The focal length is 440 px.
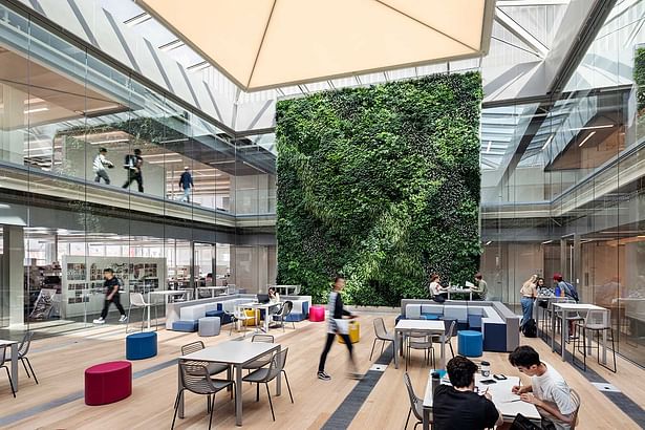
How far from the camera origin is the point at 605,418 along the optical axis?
6.25 meters

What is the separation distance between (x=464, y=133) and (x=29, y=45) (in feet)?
47.8

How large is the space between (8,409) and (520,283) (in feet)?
51.0

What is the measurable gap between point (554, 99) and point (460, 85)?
136 inches

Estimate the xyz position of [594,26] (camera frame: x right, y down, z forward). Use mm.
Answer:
(7374, -5110, 11992)

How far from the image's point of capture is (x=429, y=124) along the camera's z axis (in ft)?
58.8

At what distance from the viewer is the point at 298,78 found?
823 cm

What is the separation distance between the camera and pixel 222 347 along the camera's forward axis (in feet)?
22.5

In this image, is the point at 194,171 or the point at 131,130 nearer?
the point at 131,130

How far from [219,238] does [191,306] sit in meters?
6.67

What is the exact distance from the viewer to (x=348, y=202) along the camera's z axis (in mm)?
18562

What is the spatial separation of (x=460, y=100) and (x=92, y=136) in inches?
530

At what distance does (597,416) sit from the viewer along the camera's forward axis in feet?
20.7

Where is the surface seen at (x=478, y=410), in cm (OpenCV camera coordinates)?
(128, 160, 362)

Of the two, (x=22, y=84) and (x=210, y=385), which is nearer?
(x=210, y=385)

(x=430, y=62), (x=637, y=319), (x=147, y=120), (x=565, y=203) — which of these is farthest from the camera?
(x=147, y=120)

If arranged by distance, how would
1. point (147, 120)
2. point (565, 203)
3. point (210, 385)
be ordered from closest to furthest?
point (210, 385) < point (565, 203) < point (147, 120)

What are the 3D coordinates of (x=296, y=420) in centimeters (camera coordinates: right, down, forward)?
(-36, 284, 612)

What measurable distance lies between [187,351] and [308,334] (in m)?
6.75

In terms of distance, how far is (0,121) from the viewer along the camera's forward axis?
1080 centimetres

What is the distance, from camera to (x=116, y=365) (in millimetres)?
7258

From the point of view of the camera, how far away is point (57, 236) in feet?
39.9
